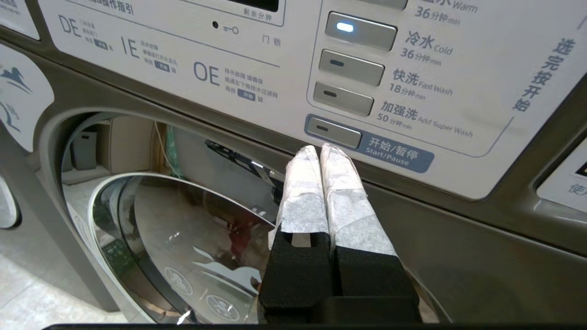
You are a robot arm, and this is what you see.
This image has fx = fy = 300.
Q: Report the point-to-point distance between the start button near [334, 133] and the point at [334, 168]. Report lengths in cm. Number only.
A: 3.9
Q: Given 9 centimeters, is the start button near [334, 133] nearer the camera than that? Write 1 for yes and 0 for no.
A: 0
Q: The point at [132, 57] from the point at [387, 188], distance (cm)? Number only.
A: 17.1
